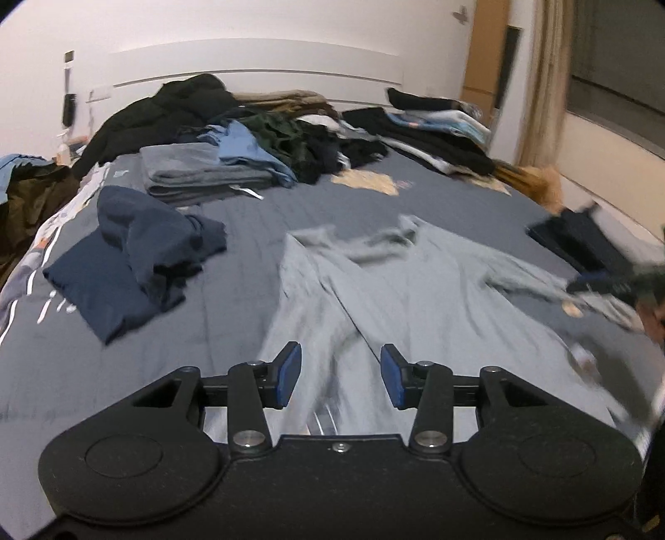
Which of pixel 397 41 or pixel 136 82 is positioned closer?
pixel 136 82

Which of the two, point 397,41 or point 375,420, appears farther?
point 397,41

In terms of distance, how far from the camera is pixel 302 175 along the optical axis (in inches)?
31.18

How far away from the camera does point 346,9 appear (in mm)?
1320

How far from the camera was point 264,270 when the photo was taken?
1.518 ft

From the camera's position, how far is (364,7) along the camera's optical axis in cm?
134.1

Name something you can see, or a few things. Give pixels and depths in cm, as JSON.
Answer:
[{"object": "white headboard", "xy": [258, 62], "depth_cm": 132.2}, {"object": "dark blue-grey bed cover", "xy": [258, 208], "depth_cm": 63.6}, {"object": "crumpled navy garment", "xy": [133, 266], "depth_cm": 37.4}, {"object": "curtain", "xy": [545, 83], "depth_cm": 123.3}]

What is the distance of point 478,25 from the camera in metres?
1.476

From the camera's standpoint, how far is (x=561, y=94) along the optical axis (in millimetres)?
1206

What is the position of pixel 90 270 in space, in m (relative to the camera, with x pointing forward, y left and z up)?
(0.381, 0.405, 0.005)

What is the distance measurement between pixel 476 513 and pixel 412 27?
2.247 metres

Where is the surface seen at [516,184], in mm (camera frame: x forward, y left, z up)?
(1370, -898, 458)

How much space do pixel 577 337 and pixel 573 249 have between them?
11.90 inches

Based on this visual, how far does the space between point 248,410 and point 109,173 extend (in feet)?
3.613

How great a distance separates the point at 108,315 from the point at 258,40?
62.75 inches

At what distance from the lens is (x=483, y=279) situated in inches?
19.81

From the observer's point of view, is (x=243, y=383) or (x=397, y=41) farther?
(x=397, y=41)

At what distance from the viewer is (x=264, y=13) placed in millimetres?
1187
